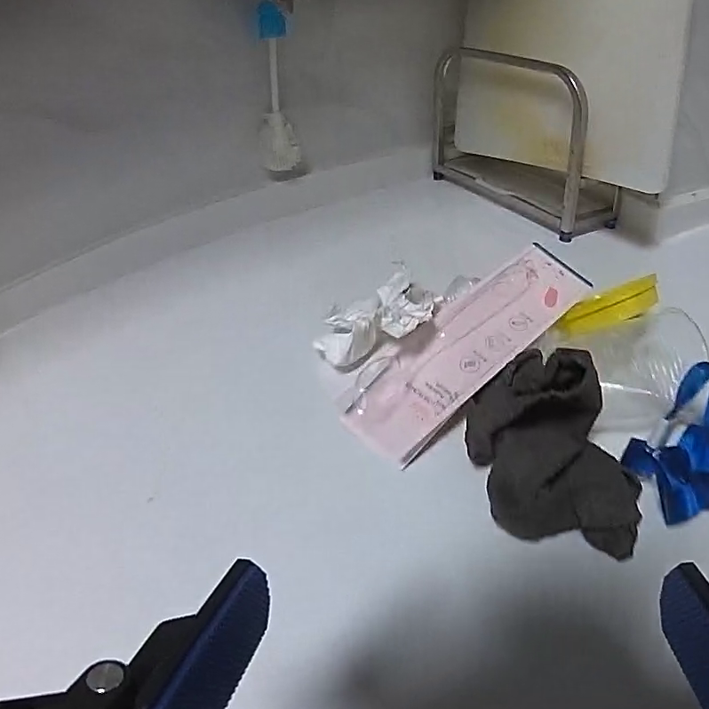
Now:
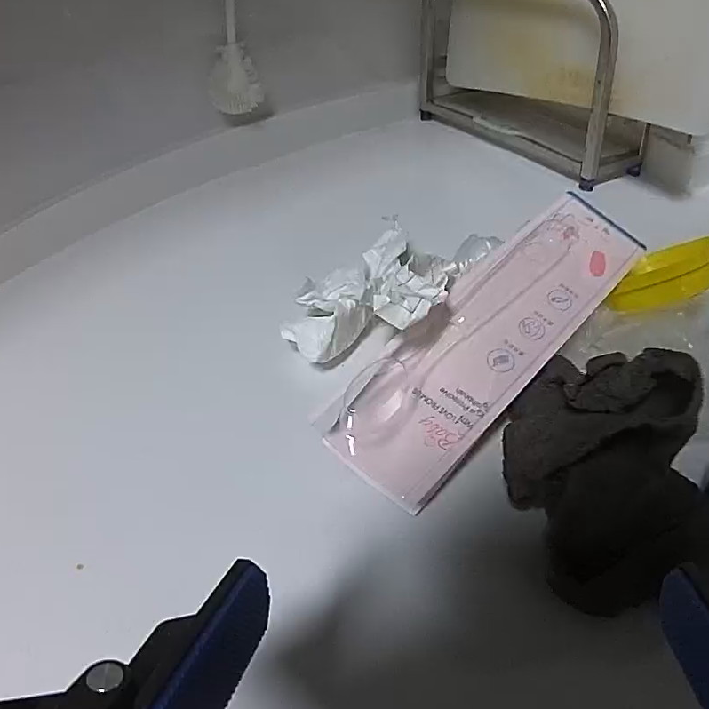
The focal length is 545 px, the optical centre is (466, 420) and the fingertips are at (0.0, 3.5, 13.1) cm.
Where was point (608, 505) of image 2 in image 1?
[533, 456]
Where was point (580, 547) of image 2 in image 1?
[513, 487]
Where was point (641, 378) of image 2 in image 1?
[552, 366]
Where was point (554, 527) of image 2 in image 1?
[494, 472]
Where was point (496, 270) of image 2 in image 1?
[472, 300]
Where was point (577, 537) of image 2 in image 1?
[510, 480]
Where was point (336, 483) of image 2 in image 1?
[347, 446]
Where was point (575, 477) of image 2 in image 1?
[509, 437]
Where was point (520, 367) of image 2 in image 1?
[483, 369]
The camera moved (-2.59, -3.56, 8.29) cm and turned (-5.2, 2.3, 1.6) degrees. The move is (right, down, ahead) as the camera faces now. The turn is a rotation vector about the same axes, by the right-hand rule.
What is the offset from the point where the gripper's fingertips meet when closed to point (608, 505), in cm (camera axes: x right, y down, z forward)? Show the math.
Same point in image 1: (533, 456)
Lens distortion: small
With the camera's turn undone = (533, 456) rotated by (5.2, -2.3, -1.6) degrees = (511, 405)
Disparity in y = 405 − 505 = -100 px
Pixels from centre = 405 − 420 = -15 px
Depth = (focal length × move down − pixels from centre × move ahead) / disparity = (545 × (-3.56) − (-15) × 8.29) / (-100) = (-1940.2 − (-124.35)) / (-100) = -1815.85 / (-100) = 18.2 cm
Right of the camera ≈ 4.9 cm
Down from the camera ≈ 2.9 cm
From the fingertips = (right, down, depth) − fingertips = (4.9, 2.9, 18.2) − (0.0, 3.5, 13.1) = (4.9, -0.6, 5.1) cm
Between the fingers? no
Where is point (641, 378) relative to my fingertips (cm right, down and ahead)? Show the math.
Same point in image 1: (552, 366)
Lens distortion: small
With the camera's turn undone = (552, 366) rotated by (5.2, -2.3, -1.6) degrees = (528, 314)
Disparity in x = 528 − 641 = -113 px
Pixels from centre = 528 − 466 = 62 px
Depth = (focal length × move right − pixels from centre × move ahead) / disparity = (545 × (-2.59) − 62 × 8.29) / (-113) = (-1411.55 − 513.98) / (-113) = -1925.53 / (-113) = 17.0 cm
Right of the camera ≈ 5.7 cm
Down from the camera ≈ -1.4 cm
From the fingertips = (right, down, depth) − fingertips = (5.7, -1.4, 17.0) − (0.0, 3.5, 13.1) = (5.7, -4.9, 3.9) cm
Between the fingers? no
